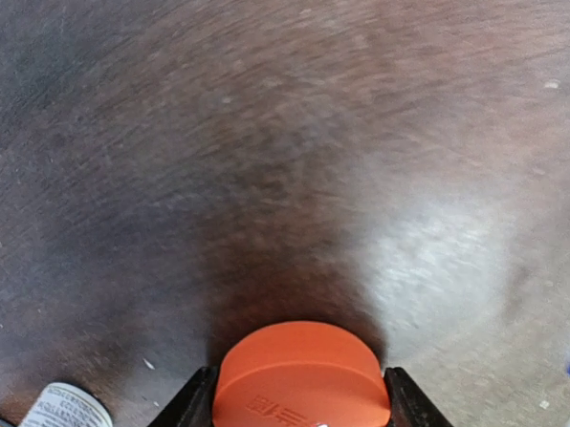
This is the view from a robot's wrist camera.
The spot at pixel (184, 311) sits 8.9 cm from the camera.
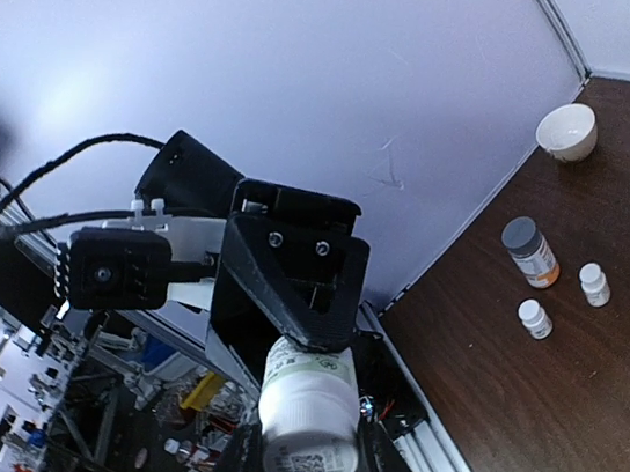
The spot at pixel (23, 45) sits 46.6 cm from the camera.
